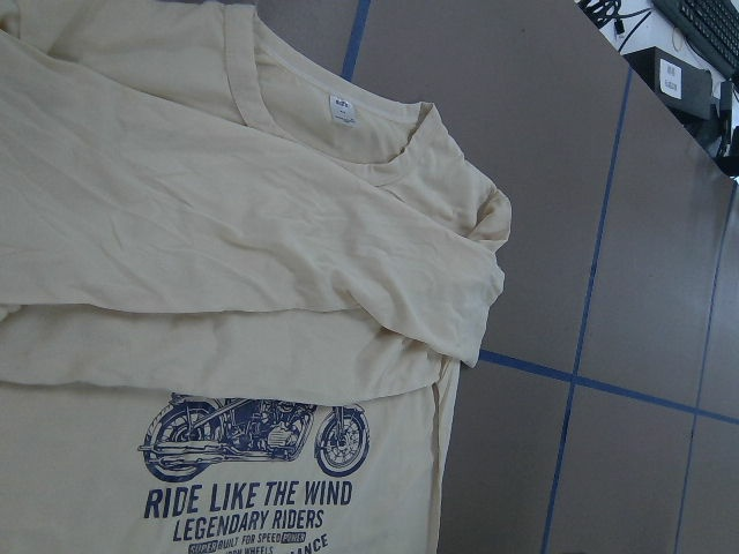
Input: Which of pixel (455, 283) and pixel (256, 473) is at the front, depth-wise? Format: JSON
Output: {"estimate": "pixel (256, 473)"}
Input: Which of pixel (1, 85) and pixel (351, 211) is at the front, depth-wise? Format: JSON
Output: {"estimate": "pixel (1, 85)"}
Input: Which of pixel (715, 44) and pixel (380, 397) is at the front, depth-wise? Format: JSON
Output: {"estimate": "pixel (380, 397)"}
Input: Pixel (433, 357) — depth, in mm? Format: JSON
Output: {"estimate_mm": 461}
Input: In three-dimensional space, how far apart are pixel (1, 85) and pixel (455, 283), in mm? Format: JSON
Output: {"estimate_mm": 338}
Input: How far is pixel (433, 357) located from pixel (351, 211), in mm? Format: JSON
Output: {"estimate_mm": 147}
